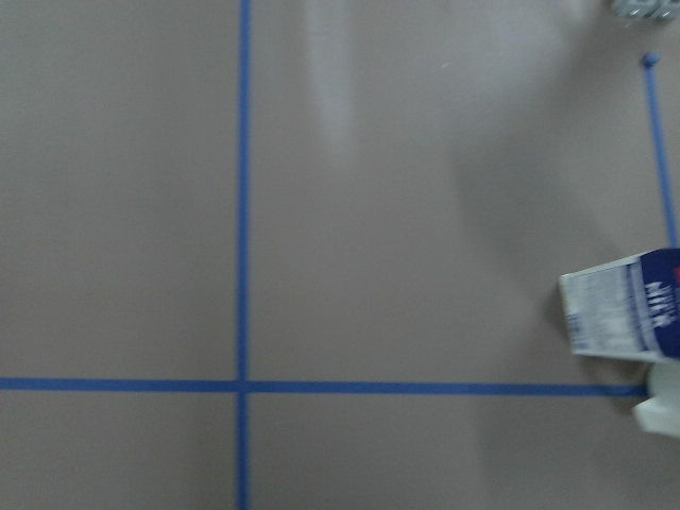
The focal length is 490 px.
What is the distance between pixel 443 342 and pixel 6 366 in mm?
370

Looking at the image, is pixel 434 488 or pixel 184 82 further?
pixel 184 82

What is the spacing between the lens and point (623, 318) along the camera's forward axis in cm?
37.4

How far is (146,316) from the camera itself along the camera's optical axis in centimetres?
42.4

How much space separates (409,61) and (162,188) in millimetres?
262

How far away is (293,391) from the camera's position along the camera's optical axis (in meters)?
0.42

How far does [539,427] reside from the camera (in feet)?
1.40

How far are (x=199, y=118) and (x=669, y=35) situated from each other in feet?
1.56

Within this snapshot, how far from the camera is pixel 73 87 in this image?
1.488 feet

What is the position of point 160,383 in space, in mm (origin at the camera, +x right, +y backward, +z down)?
(-151, -415, 105)

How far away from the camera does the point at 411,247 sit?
0.45 m

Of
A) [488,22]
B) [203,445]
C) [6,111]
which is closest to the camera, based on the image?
[203,445]

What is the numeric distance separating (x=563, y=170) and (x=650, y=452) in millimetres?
261

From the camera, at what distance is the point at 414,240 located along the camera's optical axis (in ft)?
1.47

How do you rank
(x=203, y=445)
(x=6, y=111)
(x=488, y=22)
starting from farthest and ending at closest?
(x=488, y=22)
(x=6, y=111)
(x=203, y=445)

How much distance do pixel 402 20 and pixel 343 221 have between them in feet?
0.69

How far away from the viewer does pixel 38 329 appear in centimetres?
41.7

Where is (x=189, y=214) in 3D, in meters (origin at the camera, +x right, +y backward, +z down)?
(-0.134, -0.440, -0.039)

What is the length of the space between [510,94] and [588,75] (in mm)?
82

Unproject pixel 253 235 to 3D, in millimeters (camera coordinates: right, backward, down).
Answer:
(-78, -440, -20)

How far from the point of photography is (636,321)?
360 mm

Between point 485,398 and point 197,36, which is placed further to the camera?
point 197,36

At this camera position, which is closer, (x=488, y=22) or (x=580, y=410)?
(x=580, y=410)
